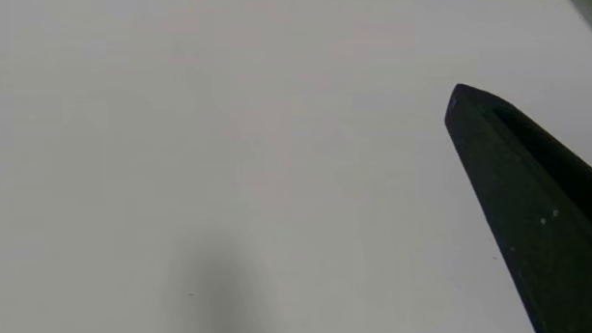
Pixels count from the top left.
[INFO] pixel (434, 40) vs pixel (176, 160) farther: Pixel (434, 40)
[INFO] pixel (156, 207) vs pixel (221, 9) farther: Pixel (221, 9)
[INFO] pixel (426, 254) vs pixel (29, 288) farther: Pixel (426, 254)
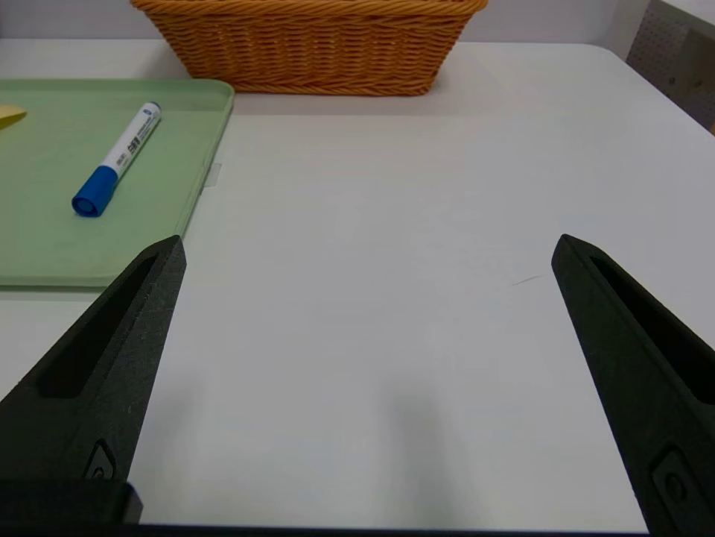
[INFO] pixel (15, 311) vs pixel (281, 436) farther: Pixel (15, 311)
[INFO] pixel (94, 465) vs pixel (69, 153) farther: Pixel (69, 153)
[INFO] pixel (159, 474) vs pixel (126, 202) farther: Pixel (126, 202)
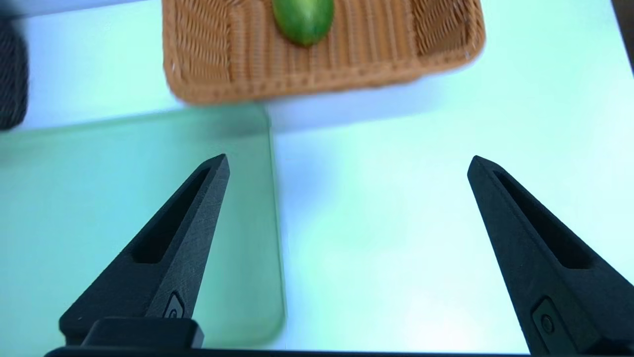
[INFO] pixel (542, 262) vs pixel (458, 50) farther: Pixel (458, 50)
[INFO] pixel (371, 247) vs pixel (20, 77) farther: Pixel (20, 77)
